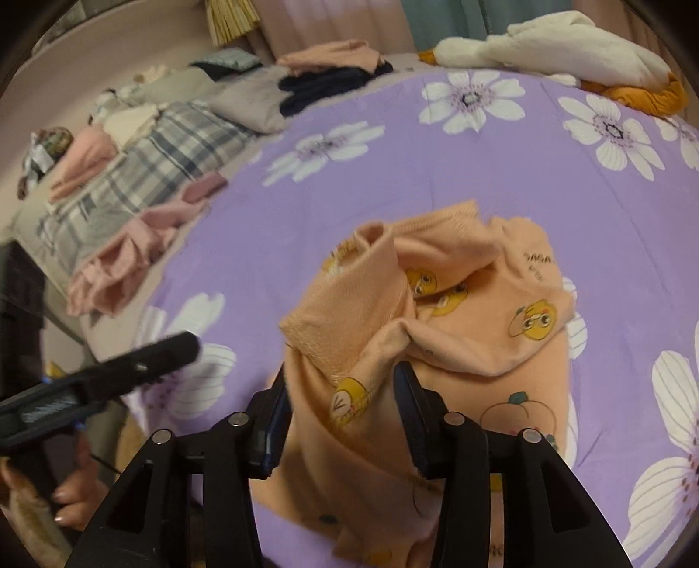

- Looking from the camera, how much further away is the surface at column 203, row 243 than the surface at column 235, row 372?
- About 18.1 cm
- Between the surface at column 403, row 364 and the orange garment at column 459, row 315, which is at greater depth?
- The orange garment at column 459, row 315
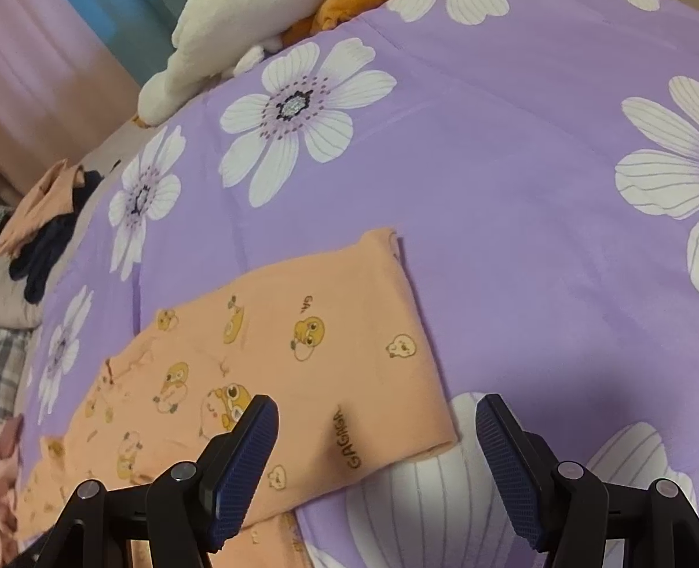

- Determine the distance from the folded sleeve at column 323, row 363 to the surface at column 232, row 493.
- About 12.2 cm
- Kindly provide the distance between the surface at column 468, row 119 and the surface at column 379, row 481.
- About 27.0 cm
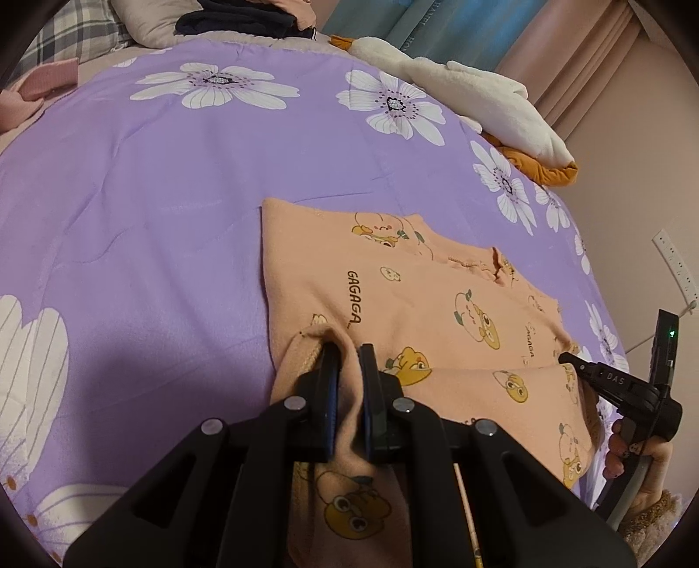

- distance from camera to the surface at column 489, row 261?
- About 25.2 cm
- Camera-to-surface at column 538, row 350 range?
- About 20.1 cm
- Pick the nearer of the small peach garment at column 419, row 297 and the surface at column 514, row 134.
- The small peach garment at column 419, row 297
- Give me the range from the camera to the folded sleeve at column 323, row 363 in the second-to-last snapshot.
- About 19.5 cm
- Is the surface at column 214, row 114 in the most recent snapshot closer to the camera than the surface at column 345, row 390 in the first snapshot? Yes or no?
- No
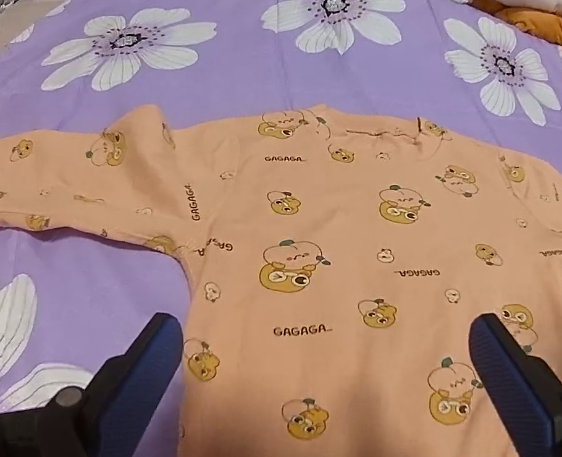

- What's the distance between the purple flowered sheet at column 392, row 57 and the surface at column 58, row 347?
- About 51.0 cm
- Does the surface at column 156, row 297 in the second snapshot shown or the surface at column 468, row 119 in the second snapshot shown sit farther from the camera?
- The surface at column 156, row 297 in the second snapshot shown
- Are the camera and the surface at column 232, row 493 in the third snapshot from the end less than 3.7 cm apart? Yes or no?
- No
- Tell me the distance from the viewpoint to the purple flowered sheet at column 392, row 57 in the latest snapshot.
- About 47.6 cm
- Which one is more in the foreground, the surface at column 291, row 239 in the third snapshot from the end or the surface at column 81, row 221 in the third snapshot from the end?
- The surface at column 291, row 239 in the third snapshot from the end
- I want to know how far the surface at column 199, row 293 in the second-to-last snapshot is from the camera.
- About 10.3 cm
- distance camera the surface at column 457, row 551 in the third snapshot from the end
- About 11.6 cm
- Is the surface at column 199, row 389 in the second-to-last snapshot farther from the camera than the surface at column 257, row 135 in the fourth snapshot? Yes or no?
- No
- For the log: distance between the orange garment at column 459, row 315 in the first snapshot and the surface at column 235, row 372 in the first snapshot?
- About 18.2 cm
